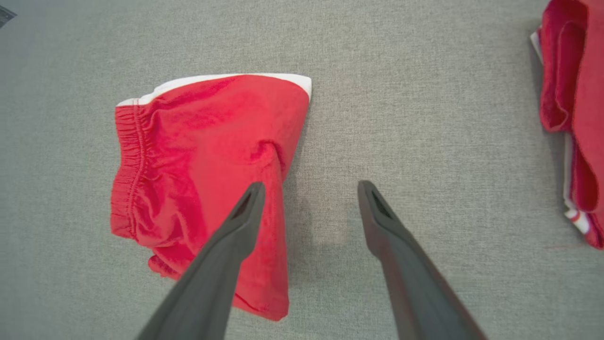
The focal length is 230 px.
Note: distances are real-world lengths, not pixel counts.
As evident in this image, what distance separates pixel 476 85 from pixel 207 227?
0.770 feet

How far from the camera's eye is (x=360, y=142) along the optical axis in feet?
0.62

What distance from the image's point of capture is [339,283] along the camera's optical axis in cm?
18.4

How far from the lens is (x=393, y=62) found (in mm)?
195

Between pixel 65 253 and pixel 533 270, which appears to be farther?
pixel 65 253

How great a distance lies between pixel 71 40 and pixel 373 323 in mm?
464

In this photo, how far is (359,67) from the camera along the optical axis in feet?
0.65

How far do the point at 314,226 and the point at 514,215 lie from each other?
150mm

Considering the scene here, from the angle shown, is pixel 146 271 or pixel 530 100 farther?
pixel 146 271

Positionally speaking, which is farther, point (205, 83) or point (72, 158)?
point (72, 158)

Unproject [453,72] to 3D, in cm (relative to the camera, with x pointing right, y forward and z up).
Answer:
(12.4, 18.5, 7.9)

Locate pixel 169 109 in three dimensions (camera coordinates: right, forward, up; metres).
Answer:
(-0.105, 0.184, 0.048)

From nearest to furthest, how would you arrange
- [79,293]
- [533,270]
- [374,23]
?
[533,270] < [374,23] < [79,293]

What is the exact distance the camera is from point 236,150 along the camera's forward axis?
6.35 inches

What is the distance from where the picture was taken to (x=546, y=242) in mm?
161

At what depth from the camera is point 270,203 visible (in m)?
0.14

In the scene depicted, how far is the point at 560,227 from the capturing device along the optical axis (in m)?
0.16

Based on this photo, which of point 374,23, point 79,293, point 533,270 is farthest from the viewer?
point 79,293

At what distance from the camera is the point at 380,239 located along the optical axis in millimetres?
81

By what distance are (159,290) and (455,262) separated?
0.840 feet

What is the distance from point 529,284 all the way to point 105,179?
1.260ft

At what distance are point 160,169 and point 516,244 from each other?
0.28 metres

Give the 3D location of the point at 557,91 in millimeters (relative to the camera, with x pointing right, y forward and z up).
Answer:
(181, 153, 55)
